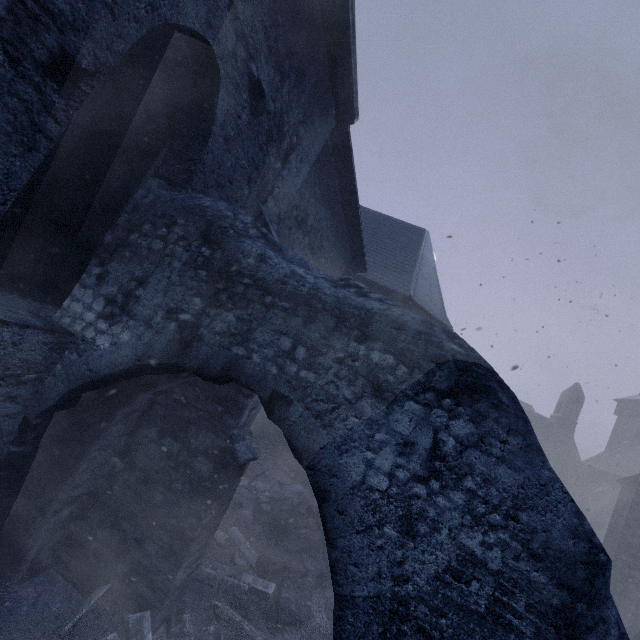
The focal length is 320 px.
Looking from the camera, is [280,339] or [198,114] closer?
[280,339]

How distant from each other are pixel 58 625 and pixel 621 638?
4.31m

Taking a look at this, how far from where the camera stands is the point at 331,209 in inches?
302

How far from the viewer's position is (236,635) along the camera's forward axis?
3.74 meters

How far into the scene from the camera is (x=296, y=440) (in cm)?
203

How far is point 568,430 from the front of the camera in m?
27.6

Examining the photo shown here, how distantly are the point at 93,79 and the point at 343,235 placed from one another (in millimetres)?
7615

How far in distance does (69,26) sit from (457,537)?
361 centimetres

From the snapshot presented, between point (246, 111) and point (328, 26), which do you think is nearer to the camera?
point (246, 111)

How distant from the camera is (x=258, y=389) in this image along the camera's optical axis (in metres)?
2.19

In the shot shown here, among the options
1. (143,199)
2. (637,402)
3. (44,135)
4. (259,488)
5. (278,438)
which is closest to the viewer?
(44,135)

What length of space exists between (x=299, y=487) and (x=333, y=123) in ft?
27.0

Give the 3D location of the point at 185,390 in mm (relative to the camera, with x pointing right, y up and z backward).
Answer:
(-1647, -863, -3918)

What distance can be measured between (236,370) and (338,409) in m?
0.78

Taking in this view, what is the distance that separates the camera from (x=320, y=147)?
519 centimetres

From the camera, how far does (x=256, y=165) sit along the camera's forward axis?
394cm

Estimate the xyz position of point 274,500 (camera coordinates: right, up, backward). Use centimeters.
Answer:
(-94, -373, -662)

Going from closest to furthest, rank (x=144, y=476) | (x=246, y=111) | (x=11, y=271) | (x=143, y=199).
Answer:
(x=11, y=271)
(x=143, y=199)
(x=246, y=111)
(x=144, y=476)

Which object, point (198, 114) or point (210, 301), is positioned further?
point (198, 114)

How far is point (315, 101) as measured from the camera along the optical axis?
14.8ft

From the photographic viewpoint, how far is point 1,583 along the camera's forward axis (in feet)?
9.71

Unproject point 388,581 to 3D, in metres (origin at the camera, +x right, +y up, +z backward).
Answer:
(0.36, -1.37, -1.68)

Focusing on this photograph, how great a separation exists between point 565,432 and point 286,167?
33833 millimetres
